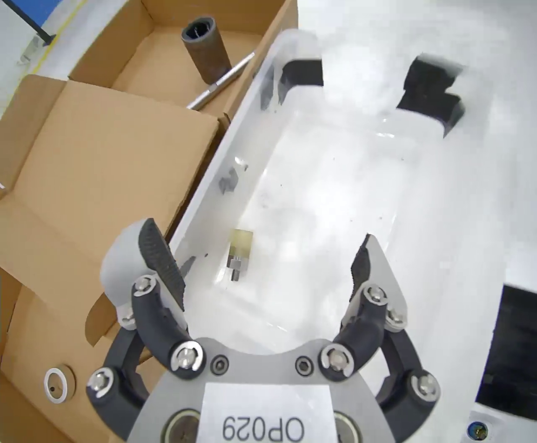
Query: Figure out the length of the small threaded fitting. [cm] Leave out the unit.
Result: 5.8
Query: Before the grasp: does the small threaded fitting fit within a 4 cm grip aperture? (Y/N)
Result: Y
